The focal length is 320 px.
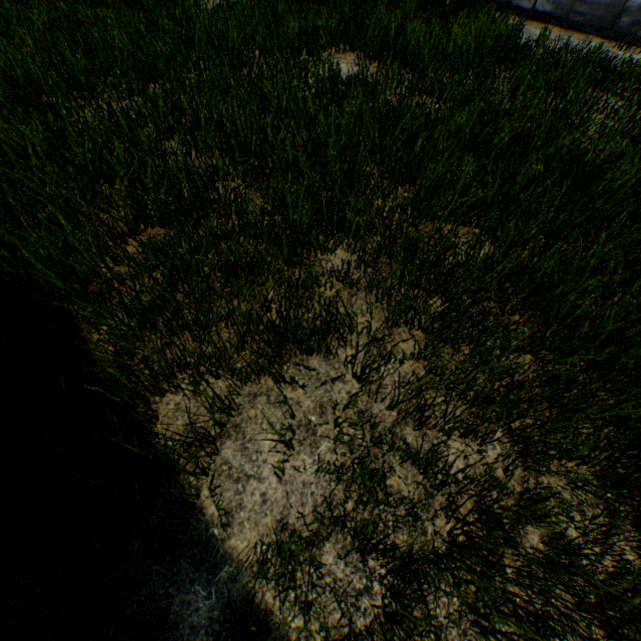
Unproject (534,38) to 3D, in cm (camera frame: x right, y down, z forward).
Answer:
(508, -669, 761)

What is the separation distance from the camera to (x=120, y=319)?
8.64 ft

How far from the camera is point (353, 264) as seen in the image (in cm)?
352

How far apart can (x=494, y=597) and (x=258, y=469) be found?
64.8 inches

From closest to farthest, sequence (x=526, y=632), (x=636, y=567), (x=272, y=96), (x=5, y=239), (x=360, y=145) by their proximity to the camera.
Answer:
(x=526, y=632)
(x=636, y=567)
(x=5, y=239)
(x=360, y=145)
(x=272, y=96)

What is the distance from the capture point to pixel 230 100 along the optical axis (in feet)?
15.9

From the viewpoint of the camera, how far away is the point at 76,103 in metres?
4.89

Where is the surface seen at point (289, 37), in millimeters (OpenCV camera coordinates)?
(-593, -5493, 6223)

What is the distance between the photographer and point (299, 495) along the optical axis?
2.30 meters

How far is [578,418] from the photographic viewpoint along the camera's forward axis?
7.84 feet

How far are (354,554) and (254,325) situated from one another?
1.76 meters

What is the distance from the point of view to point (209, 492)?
2.17 meters

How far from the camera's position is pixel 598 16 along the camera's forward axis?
295 inches

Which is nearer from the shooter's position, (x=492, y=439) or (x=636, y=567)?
(x=636, y=567)

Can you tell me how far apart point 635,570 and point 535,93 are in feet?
19.0

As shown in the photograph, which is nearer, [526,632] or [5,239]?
[526,632]

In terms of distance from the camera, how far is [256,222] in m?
3.44

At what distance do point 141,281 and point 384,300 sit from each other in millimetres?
2373

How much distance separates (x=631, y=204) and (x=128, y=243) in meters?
5.54

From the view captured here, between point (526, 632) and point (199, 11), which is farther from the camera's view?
point (199, 11)

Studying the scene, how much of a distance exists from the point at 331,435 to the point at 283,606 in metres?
1.07

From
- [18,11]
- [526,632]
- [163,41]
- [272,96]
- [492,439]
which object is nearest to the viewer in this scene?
[526,632]

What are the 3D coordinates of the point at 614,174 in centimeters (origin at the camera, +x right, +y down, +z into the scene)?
(332, -165, 362)
